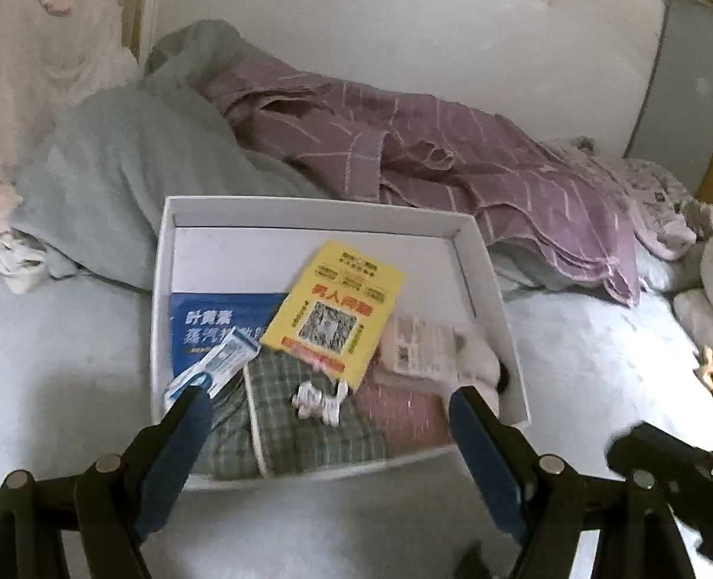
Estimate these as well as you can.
Is the spot at (537, 157) out past 45 in from the camera?
A. No
B. Yes
A
Is the spot at (212, 354) out past 5 in from the camera?
A. No
B. Yes
B
Is the spot at (328, 154) out past 25 in from the camera?
A. No
B. Yes
A
Is the spot at (554, 549) out past 4 in from the camera?
A. No
B. Yes
A
